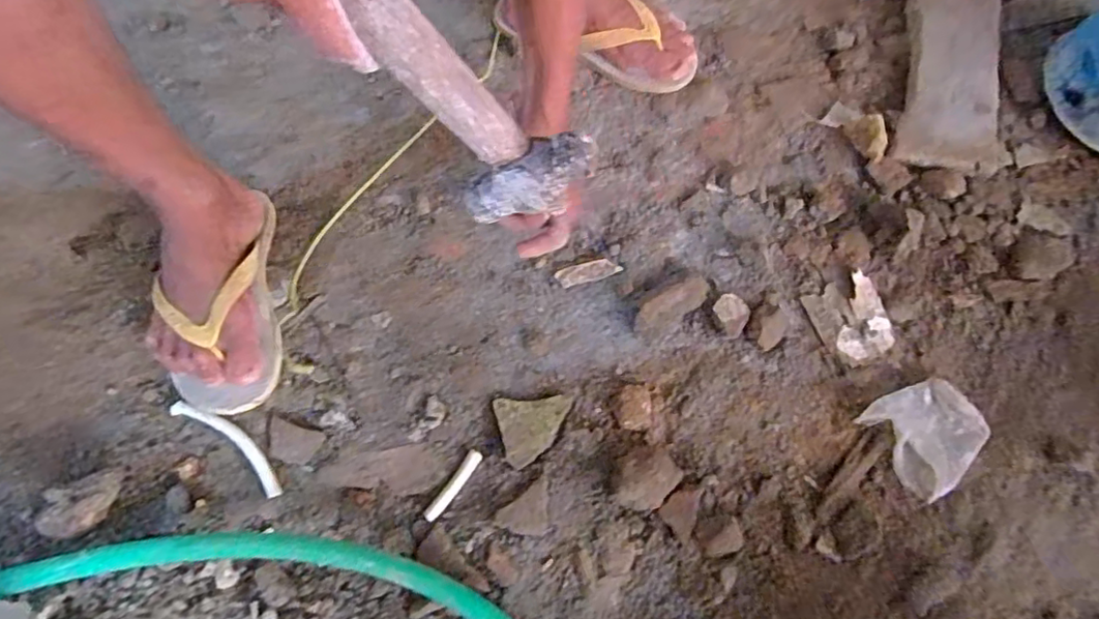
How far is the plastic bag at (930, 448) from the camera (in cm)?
54.1
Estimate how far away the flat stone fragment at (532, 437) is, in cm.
55.0
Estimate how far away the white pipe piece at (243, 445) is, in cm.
53.3
